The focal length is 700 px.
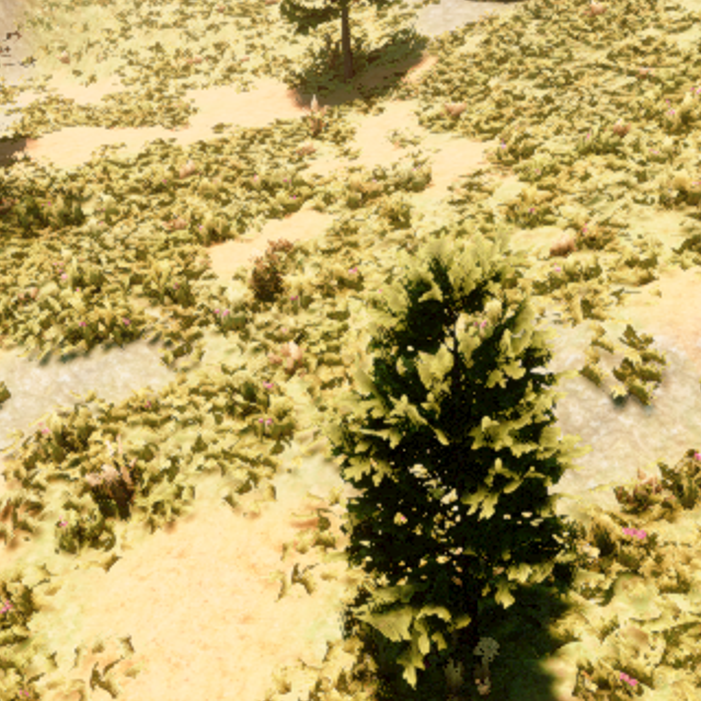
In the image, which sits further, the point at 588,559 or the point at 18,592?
the point at 18,592

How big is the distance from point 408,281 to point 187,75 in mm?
19227

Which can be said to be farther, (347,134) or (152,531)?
(347,134)

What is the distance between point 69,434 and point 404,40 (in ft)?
50.2

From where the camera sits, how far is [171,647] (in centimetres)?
630

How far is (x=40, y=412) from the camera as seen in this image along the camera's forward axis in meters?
9.14

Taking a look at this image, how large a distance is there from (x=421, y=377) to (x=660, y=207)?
5.79 meters

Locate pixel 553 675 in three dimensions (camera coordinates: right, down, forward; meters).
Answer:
(1.61, 2.63, 5.55)

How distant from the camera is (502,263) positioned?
161 inches

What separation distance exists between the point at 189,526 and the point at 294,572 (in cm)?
150

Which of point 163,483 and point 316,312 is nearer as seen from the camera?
point 163,483

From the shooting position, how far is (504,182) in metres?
11.5

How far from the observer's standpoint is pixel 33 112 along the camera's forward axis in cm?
2006

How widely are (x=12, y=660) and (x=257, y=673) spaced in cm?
247

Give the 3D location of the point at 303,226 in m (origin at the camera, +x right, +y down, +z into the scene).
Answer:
(-0.84, -2.01, 11.95)

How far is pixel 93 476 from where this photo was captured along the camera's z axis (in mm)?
7641

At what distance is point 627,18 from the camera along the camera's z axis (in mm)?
16157

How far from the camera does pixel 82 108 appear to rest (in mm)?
19776

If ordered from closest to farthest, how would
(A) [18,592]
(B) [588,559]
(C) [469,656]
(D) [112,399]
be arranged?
(C) [469,656] → (B) [588,559] → (A) [18,592] → (D) [112,399]

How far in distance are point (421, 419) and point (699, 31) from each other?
13.8 metres

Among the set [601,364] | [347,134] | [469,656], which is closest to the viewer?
[469,656]

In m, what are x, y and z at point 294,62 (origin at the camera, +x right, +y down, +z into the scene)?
(-1.72, -8.20, 21.03)

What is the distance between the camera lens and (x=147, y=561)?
7.30 meters
